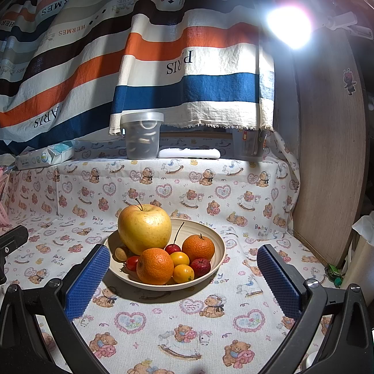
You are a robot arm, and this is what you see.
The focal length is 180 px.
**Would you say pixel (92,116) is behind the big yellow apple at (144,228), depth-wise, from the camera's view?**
yes

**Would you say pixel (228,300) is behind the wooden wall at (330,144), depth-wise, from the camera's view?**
no

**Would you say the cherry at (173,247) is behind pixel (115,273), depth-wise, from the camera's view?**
yes

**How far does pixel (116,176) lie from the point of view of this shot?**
38.3 cm

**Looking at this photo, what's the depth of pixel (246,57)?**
27.3 cm

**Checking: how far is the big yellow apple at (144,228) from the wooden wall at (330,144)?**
37.0 cm

